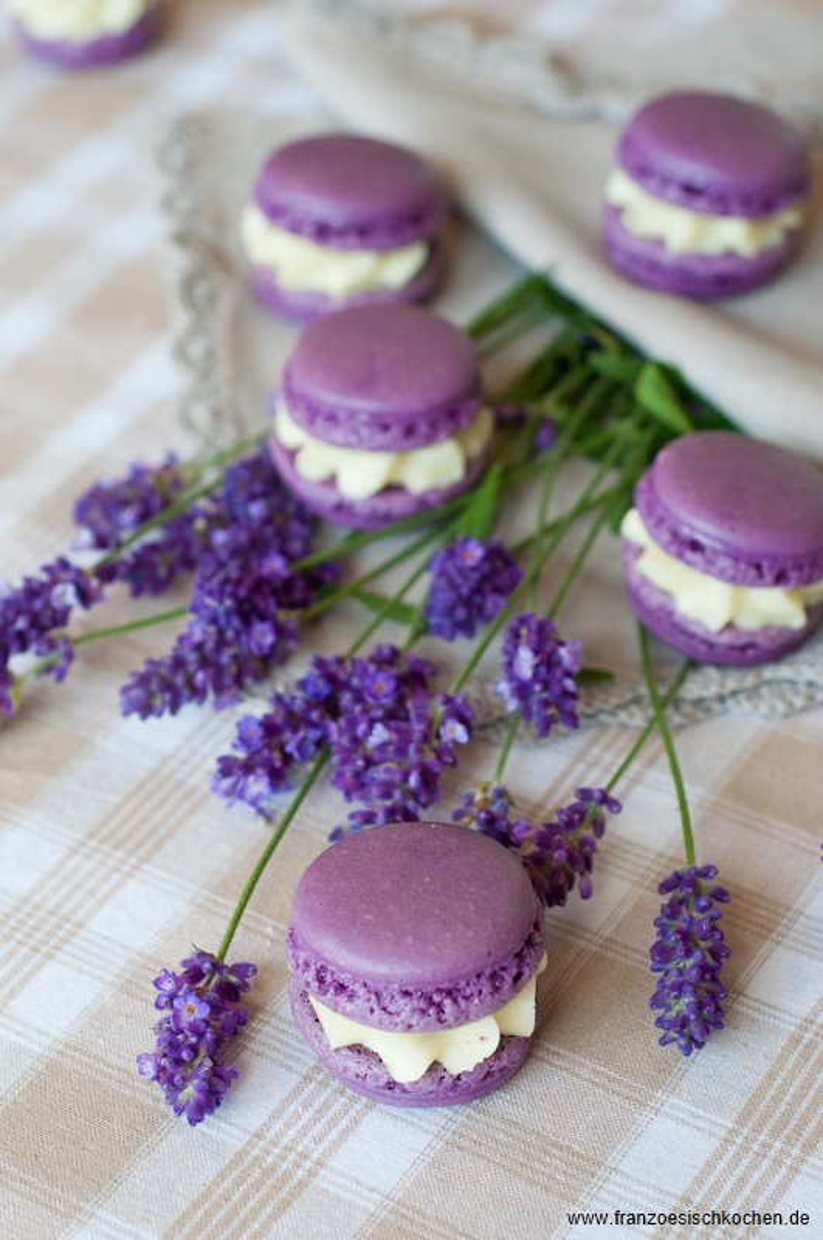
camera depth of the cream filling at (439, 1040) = 431 mm
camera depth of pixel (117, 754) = 512 mm
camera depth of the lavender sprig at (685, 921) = 449 mm
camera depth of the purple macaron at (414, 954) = 421 mm
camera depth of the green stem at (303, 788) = 488 mm
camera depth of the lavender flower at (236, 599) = 513 mm
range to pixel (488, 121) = 684 mm
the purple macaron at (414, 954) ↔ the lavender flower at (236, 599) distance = 118 mm
